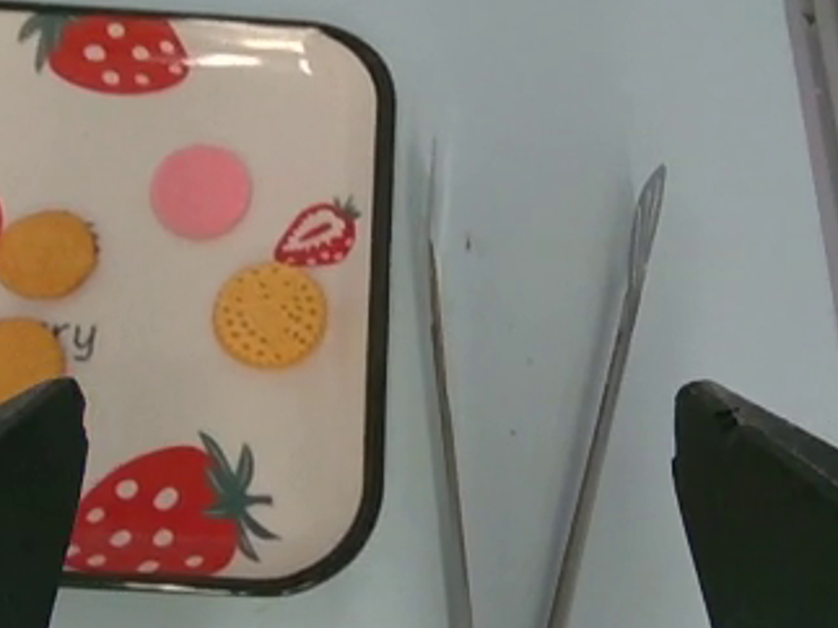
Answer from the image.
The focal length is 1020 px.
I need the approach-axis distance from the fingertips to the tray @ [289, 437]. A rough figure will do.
The axial distance from the jaws to the tray @ [289, 437] is 5 inches.
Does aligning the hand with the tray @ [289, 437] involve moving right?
no
